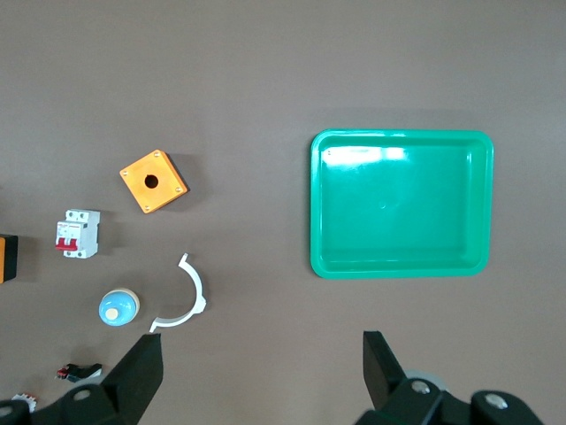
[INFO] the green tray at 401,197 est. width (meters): 0.329
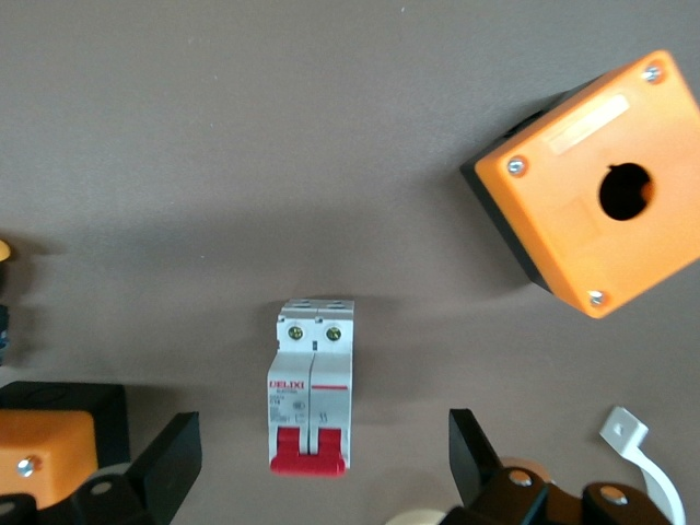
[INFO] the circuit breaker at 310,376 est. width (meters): 0.035
